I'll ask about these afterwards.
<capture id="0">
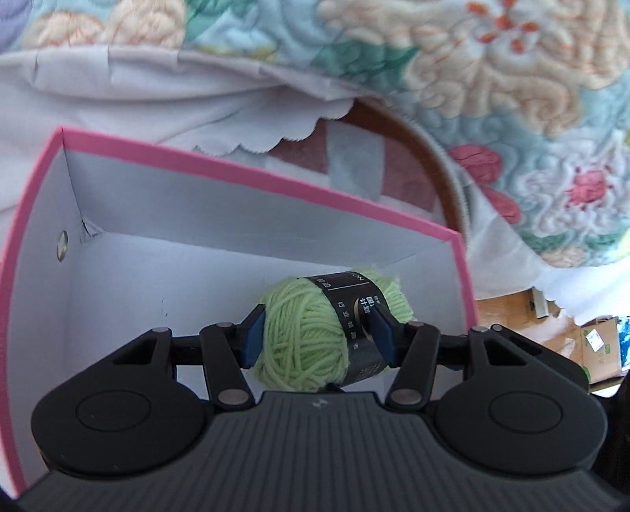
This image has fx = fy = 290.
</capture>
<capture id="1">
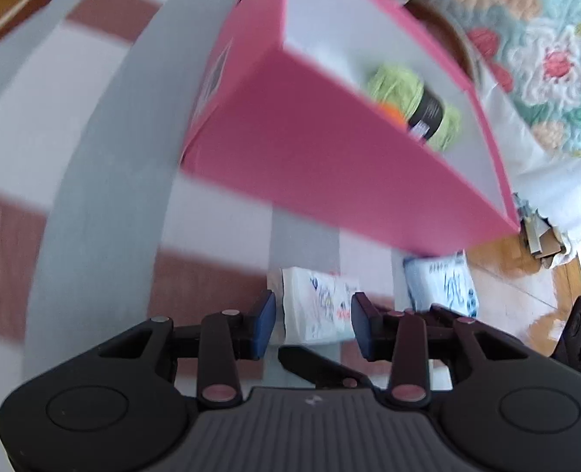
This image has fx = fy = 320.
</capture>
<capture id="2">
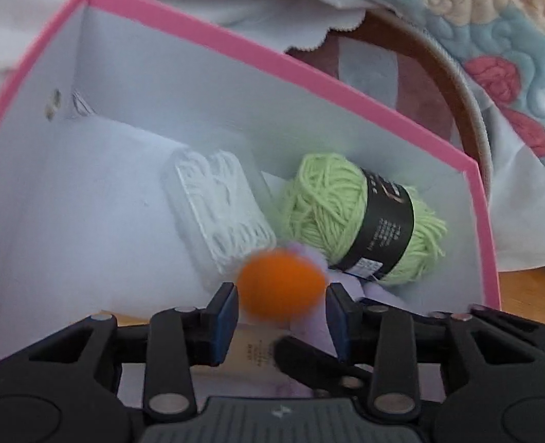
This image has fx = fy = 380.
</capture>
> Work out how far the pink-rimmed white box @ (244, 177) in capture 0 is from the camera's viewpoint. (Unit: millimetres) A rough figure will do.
about 140 mm
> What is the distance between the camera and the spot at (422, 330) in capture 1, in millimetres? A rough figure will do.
about 88 mm
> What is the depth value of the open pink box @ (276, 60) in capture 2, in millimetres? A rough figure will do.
about 194 mm
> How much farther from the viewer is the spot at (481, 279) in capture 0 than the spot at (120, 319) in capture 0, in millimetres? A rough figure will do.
about 145 mm
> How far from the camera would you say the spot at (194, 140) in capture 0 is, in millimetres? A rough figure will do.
about 208 mm
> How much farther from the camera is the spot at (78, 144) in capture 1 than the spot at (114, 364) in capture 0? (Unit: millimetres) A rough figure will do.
85 mm
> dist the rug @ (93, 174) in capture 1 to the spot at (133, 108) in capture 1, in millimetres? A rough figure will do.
about 53 mm
